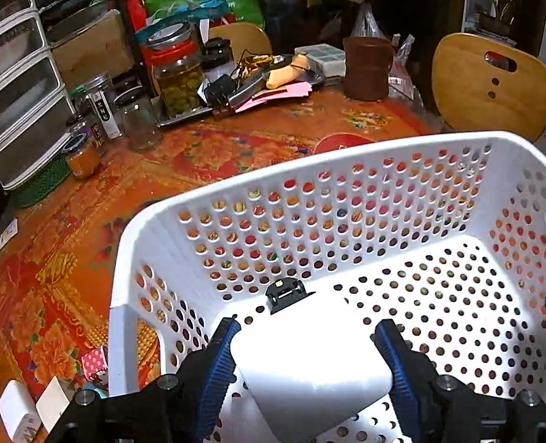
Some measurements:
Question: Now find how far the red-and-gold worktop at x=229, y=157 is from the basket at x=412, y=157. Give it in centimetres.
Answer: 29.8 cm

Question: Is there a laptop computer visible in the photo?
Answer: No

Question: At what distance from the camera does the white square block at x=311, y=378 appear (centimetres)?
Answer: 8.6 cm

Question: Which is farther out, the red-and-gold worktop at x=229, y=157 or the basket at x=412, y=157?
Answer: The red-and-gold worktop

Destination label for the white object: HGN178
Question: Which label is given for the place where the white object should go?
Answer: HGN178

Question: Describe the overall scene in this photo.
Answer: A white container with perforated sides fills much of the foreground, with a white object and dark gripper parts at the bottom of the view. Behind it is a red and orange patterned table holding jars, a dark brown container and assorted clutter. Wooden chairs stand at the far side.

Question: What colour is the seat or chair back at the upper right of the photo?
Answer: Light wood, yellowish tan

